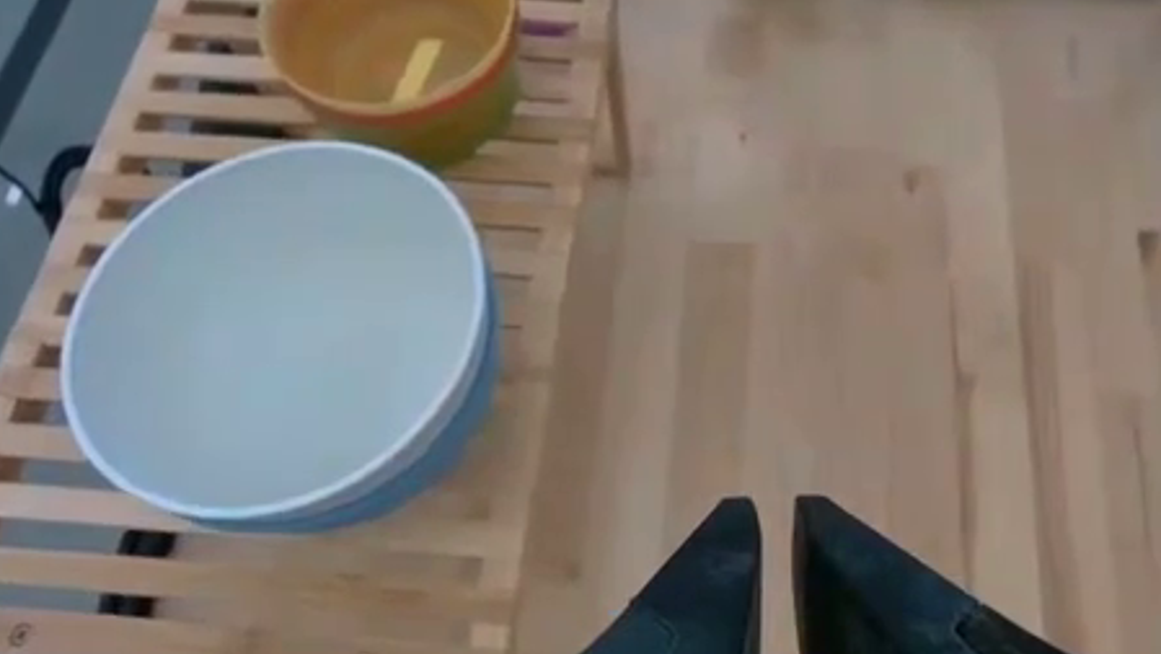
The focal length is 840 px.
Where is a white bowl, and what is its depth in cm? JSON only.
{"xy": [272, 347], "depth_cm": 33.8}
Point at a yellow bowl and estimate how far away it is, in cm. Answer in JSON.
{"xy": [389, 16], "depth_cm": 44.0}
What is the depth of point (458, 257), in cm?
32.1
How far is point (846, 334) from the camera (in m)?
0.578
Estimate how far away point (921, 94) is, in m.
0.665
